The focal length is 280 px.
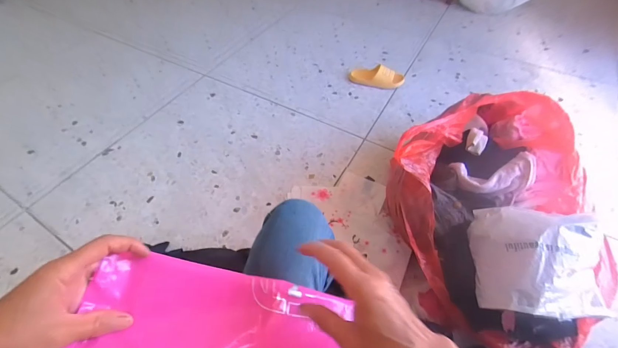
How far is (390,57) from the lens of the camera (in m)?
1.52

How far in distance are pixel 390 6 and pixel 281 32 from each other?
0.82 m

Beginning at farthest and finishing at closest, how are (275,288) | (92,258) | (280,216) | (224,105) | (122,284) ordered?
1. (224,105)
2. (280,216)
3. (275,288)
4. (122,284)
5. (92,258)

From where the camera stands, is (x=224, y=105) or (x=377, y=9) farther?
(x=377, y=9)

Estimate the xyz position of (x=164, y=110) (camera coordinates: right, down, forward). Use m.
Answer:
(-0.655, -0.288, 1.261)

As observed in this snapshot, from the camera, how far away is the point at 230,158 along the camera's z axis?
109.7 centimetres

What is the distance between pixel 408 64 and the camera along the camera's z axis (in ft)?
4.85

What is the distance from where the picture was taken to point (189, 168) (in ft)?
3.49

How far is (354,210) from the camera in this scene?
0.94 m

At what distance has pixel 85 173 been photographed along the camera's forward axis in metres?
1.05

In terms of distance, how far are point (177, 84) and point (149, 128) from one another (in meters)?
0.30

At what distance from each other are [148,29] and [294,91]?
112.9 cm

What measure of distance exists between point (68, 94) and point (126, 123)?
40.4 cm

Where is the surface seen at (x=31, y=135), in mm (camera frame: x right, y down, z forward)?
(-1175, -162, 1181)

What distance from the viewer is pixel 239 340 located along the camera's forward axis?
0.30 meters

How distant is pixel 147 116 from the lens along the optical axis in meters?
1.23

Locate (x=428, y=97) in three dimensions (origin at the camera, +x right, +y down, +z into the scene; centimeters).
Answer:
(56.9, -36.6, 133.5)

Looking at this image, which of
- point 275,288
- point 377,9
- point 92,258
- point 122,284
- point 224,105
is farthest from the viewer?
point 377,9

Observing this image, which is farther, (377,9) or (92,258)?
(377,9)

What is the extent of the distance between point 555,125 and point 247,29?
1548 mm

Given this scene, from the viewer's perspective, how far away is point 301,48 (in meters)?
1.57

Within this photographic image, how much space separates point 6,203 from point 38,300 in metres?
1.11

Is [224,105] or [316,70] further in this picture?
[316,70]
